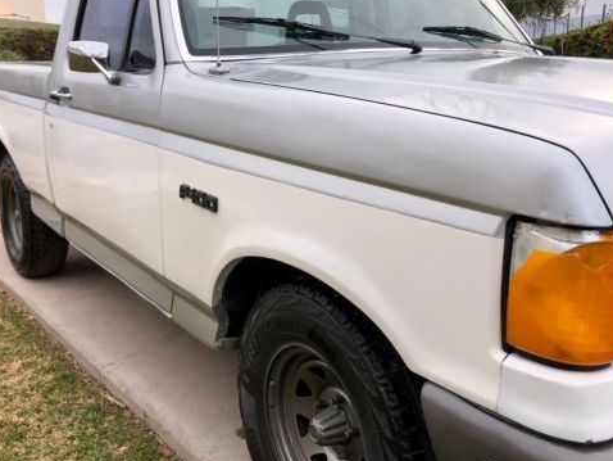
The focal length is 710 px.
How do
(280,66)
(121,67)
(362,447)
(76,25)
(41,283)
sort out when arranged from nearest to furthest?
(362,447)
(280,66)
(121,67)
(76,25)
(41,283)

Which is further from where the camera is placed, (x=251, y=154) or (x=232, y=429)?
(x=232, y=429)

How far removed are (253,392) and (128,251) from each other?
1026 mm

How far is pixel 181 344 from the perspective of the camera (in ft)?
12.4

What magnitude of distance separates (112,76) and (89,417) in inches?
58.3

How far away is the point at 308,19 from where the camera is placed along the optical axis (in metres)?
2.95

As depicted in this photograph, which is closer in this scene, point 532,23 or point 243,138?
point 243,138

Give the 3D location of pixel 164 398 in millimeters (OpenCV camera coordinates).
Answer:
(-637, 755, 3210)

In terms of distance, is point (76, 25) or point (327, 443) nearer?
point (327, 443)

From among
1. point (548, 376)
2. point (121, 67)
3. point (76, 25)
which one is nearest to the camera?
point (548, 376)

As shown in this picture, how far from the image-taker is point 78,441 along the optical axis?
2958 millimetres

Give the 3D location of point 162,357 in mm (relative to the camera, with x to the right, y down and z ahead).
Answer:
(-732, 644, 3616)

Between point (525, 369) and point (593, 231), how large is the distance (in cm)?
31

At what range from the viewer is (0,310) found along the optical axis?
4343 millimetres

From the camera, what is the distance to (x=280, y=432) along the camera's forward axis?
2.33 metres

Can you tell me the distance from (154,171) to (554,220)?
1670 mm

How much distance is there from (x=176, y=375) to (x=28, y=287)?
5.62 ft

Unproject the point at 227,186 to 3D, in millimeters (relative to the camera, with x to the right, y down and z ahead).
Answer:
(-249, -138, 2242)

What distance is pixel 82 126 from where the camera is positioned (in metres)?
3.27

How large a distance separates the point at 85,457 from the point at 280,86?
5.62 ft

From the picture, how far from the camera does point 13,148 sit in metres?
4.41

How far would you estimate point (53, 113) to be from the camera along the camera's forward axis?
3.65m

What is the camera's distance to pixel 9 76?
4.37m
